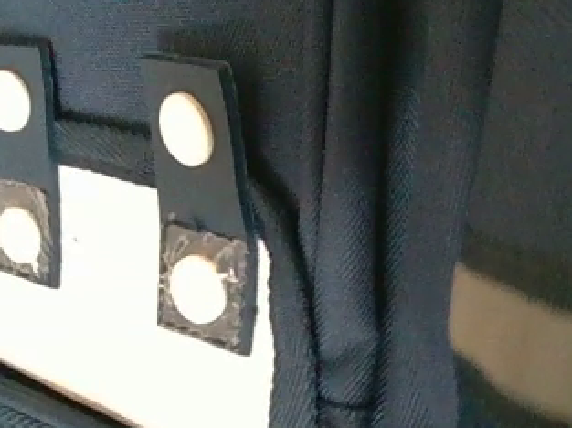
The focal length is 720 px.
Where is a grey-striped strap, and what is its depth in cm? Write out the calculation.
Pixel: (532, 342)
Edges: (499, 392), (533, 301)
Size in the image = √((533 - 499)² + (392 - 301)²) = 97 px
True size ≈ 1.3 cm
Depth = focal length · true size / size in the image = 720 · 1.3 / 97 = 9.6 cm
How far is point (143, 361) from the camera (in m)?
0.159
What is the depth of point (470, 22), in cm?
11.3
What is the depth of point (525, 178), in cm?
8.8
